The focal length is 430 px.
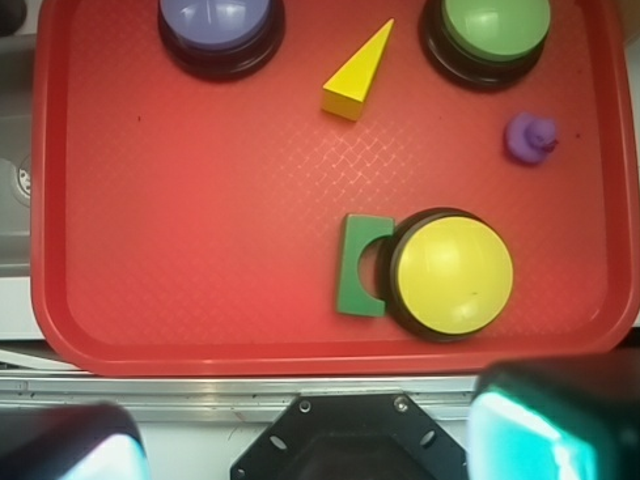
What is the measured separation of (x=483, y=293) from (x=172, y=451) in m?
0.248

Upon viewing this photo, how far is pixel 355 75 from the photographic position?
1.015 ft

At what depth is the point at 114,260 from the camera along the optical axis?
1.021 feet

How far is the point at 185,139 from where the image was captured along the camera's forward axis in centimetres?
32.4

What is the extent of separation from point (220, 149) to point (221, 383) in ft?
0.567

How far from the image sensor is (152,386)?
305 millimetres

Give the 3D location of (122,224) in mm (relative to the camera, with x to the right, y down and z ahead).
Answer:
(-145, -12, 315)

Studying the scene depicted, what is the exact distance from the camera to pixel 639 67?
343 mm

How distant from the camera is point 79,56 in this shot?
330mm

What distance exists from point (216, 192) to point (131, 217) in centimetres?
6.5

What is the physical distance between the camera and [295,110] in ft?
1.081

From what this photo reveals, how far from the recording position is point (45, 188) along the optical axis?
0.307 meters

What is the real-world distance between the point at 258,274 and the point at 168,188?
9.2 cm

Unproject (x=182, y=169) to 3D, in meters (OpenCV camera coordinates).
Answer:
(-0.101, -0.053, 0.321)
